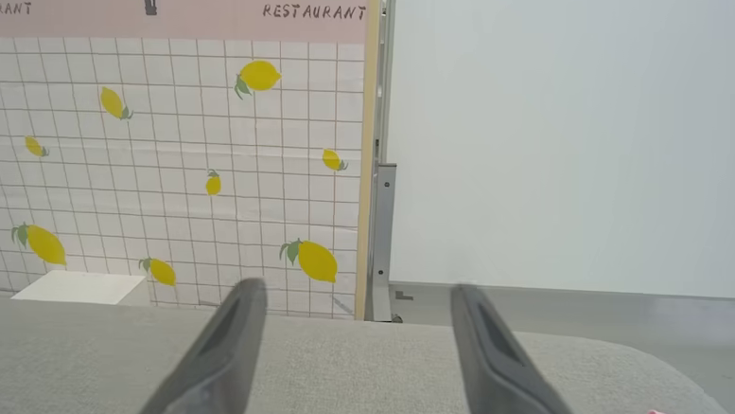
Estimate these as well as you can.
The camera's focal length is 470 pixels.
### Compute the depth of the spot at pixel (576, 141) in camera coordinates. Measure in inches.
38.6 in

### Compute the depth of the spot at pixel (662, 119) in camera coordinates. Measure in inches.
37.8 in

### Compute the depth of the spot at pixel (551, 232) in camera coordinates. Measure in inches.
41.2 in

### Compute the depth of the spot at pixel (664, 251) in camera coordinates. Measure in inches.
41.3 in

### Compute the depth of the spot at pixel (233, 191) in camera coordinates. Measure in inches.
35.4 in

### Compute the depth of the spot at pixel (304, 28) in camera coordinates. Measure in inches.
31.9 in

